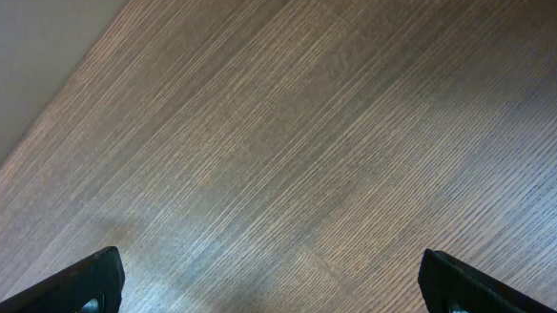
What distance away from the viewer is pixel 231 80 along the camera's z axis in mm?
286

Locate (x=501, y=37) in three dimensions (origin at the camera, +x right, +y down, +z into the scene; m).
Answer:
(0.185, -0.098, 0.252)

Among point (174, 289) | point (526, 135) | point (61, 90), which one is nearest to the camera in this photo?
point (526, 135)

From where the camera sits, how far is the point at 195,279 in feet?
0.929

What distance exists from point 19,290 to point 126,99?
0.722ft

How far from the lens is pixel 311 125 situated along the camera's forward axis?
0.273 m

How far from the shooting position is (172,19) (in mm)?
298

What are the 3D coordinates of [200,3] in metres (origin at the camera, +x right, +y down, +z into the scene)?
(-0.075, -0.148, 0.295)

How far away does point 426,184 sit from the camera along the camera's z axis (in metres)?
0.256

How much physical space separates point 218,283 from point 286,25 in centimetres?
24.2

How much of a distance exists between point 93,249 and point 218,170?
0.148 m

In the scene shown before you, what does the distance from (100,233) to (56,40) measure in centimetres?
18.3

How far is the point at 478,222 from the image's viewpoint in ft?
0.816

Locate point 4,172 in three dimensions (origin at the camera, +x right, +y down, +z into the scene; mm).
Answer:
(-286, 16, 320)

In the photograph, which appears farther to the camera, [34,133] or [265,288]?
[34,133]

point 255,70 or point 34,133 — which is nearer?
point 255,70

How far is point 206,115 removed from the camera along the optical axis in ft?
0.947

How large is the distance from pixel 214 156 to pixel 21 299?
226 millimetres

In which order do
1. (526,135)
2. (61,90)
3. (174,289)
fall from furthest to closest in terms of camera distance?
1. (61,90)
2. (174,289)
3. (526,135)

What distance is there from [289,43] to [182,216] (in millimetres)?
187

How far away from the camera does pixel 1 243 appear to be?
0.316 m

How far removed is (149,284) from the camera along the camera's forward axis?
11.42 inches

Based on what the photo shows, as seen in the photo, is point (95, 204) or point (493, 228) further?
point (95, 204)
